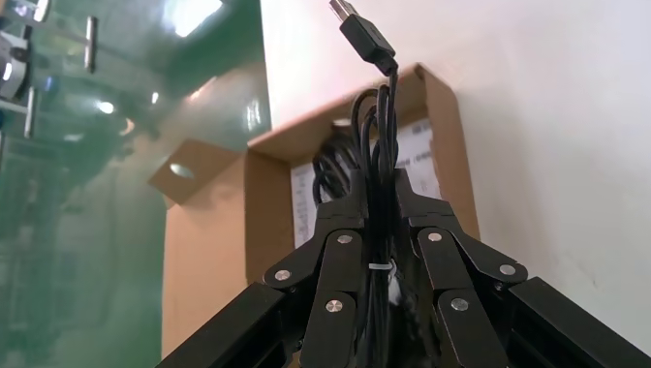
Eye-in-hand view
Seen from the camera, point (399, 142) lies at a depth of 0.336 m.
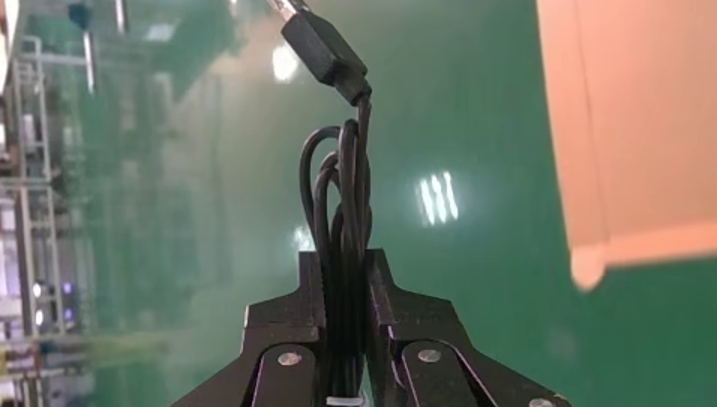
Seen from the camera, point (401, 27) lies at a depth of 0.848 m.
